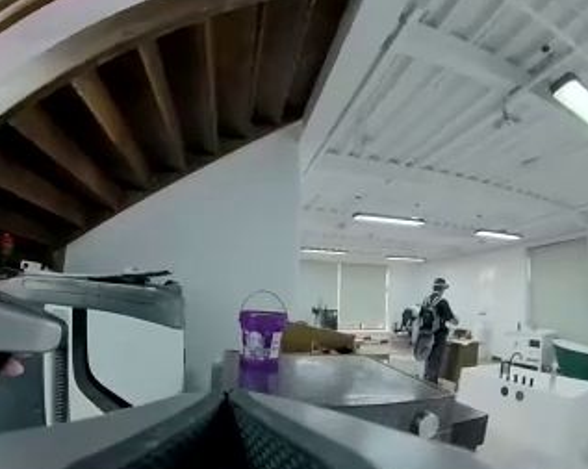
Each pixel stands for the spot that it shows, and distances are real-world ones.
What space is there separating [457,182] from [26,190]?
408.3 cm

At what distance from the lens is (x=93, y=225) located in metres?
1.671

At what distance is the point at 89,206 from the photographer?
164.5 centimetres

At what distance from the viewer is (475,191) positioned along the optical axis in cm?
349.8

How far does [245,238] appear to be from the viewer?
2029 millimetres

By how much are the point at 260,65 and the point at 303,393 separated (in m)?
1.672

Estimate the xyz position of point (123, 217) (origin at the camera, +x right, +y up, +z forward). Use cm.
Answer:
(-120.7, 13.6, 176.3)

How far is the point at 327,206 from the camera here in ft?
14.470

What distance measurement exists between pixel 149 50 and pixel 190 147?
37.94 inches

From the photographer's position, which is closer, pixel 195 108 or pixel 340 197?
pixel 195 108

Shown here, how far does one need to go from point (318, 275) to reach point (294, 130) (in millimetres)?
3493

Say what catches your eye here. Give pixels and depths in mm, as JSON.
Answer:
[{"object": "washing machine", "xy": [364, 397], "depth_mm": 605}]

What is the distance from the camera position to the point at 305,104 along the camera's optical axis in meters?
2.131

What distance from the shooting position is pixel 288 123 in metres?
2.164

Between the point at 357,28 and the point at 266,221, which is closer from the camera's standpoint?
the point at 357,28

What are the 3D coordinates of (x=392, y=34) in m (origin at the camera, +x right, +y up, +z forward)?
(0.532, 1.014, 1.282)

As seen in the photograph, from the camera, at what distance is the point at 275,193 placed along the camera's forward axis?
2159 millimetres

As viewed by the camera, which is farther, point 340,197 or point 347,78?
point 340,197
